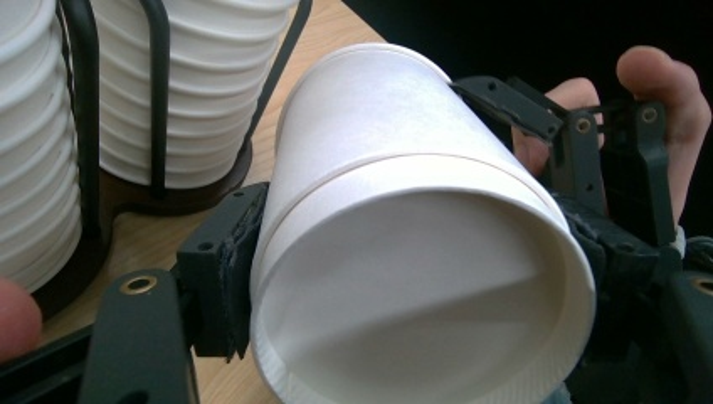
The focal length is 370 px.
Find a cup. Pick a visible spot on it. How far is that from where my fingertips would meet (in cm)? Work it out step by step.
Where the fingertips would meet: pixel (387, 226), depth ≈ 11.4 cm
Cup: pixel (422, 285), depth ≈ 7.8 cm
Forward = object depth - fingertip depth = 7.8 - 11.4 = -3.6 cm
Right of the fingertips ≈ 0.5 cm
Down from the fingertips ≈ 1.0 cm
Distance = √(forward² + right² + down²) = √((-3.6)² + 0.5² + 1.0²) = 3.8 cm
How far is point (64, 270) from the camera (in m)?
0.160
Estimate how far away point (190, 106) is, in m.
0.162
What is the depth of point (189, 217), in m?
0.213
